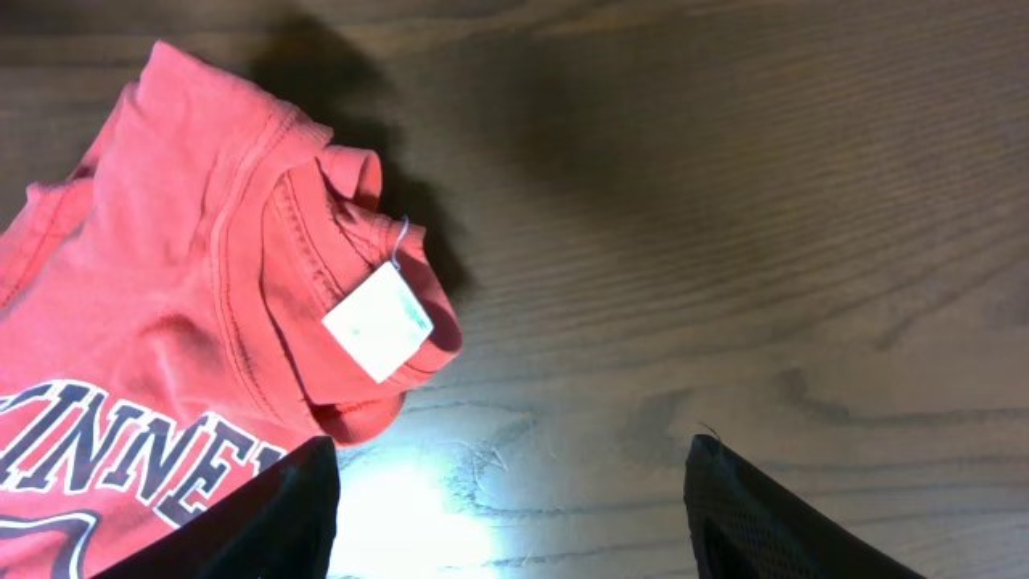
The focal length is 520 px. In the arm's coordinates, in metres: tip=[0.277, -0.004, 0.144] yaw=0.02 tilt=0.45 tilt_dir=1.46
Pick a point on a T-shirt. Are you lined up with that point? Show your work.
T-shirt: pixel (184, 258)
Where the gripper would land: (489, 366)
Offset right in the picture: about -0.112 m
Offset up in the picture: about 0.046 m
Picture right, in the arm's axes = (cos(yaw), sin(yaw)) = (cos(0.02), sin(0.02)) = (1.000, 0.020)
Picture up, in the arm's axes = (-sin(yaw), cos(yaw)) = (-0.020, 1.000)
Move = offset right * picture right + offset up * picture up = -0.112 * (1.000, 0.020) + 0.046 * (-0.020, 1.000) = (-0.113, 0.044) m
New position = tip + move = (0.277, -0.004) + (-0.113, 0.044) = (0.164, 0.040) m
Length of the move = sqrt((-0.113)^2 + 0.044^2) = 0.121 m
Lined up (within 0.02 m)? 0.121 >= 0.02, so no
